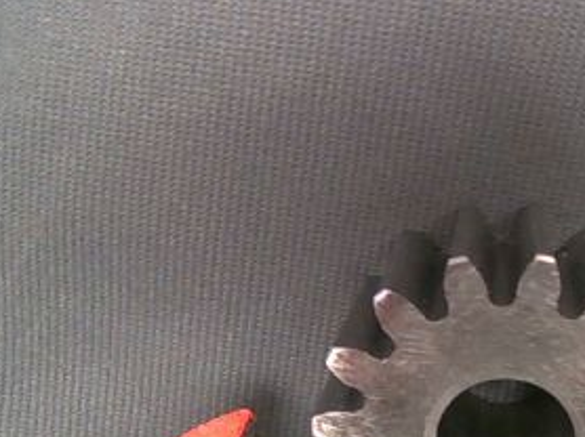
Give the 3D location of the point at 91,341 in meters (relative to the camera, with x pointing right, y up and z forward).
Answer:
(-0.027, -0.017, 0.118)

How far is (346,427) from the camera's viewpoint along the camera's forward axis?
0.08m

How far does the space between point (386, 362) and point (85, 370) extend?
0.05 m

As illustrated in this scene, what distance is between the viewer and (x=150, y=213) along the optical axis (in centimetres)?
11.1

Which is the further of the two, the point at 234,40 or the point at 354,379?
the point at 234,40

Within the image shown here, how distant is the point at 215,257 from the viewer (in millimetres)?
110

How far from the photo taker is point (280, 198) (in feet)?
0.35

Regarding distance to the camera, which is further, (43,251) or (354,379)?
(43,251)

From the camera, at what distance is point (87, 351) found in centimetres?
11.8

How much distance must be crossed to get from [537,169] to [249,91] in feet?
0.12

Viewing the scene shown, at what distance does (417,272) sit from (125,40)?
0.05 metres

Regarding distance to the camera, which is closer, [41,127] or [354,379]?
[354,379]

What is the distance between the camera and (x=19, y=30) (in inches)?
4.29

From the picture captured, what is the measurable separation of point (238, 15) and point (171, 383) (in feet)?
0.17

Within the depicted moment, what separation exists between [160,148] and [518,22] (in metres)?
0.05

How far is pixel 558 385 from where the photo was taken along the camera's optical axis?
0.08 m

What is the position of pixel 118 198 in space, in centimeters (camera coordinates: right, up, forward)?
(-2.2, 0.3, 11.1)

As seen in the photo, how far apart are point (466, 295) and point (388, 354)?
0.01m

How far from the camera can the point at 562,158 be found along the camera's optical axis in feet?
0.31

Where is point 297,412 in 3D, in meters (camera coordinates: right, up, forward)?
(0.001, -0.027, 0.113)

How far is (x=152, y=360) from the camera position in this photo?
11.6 centimetres
